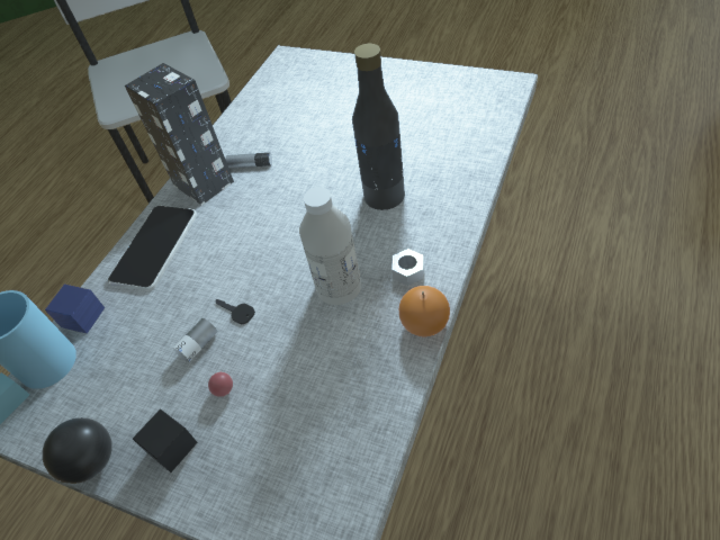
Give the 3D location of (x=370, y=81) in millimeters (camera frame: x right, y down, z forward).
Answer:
(13, -222, 688)

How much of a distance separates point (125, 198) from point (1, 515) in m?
1.210

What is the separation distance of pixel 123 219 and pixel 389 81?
1564mm

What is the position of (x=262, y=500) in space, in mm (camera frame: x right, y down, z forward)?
(-99, 235, 597)

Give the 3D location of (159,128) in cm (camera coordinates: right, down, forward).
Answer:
(-27.2, -19.1, 79.3)

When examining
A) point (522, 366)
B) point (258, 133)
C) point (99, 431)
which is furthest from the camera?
point (522, 366)

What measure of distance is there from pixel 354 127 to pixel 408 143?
7.78 inches

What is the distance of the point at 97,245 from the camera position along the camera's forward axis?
2.180m

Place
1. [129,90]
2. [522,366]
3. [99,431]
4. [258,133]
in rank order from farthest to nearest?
1. [522,366]
2. [258,133]
3. [129,90]
4. [99,431]

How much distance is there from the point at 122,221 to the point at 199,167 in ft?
5.123

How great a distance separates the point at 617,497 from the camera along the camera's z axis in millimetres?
1420

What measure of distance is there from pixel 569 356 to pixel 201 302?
48.31 inches

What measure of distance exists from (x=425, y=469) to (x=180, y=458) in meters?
1.010

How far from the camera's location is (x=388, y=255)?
0.779 meters

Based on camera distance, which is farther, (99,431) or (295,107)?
(295,107)

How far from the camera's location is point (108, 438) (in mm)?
623

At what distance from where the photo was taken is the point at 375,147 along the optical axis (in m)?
0.746

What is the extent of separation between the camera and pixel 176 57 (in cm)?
206.4

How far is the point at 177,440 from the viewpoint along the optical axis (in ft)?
2.003

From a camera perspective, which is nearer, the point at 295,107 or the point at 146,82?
the point at 146,82

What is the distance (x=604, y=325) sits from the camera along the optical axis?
171.8 cm

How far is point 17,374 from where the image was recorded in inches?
26.97
